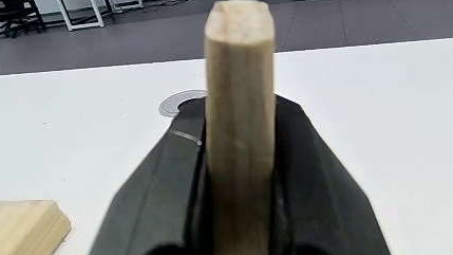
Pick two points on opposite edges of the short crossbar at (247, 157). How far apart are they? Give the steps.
Physical size ≈ 1.2 cm
Endpoints: (206, 157), (274, 157)
Size in pixels = 274 − 206 = 68 px
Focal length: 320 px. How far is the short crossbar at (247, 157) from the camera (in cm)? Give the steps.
Distance from the camera = focal length × physical size ÷ size in pixels = 320 × 1.2 ÷ 68 = 5.6 cm
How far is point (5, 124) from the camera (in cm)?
37.7
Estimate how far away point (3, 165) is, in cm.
29.6
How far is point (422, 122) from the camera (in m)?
0.249
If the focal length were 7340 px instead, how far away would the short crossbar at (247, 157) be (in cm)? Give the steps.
Distance from the camera = focal length × physical size ÷ size in pixels = 7340 × 1.2 ÷ 68 = 129.5 cm
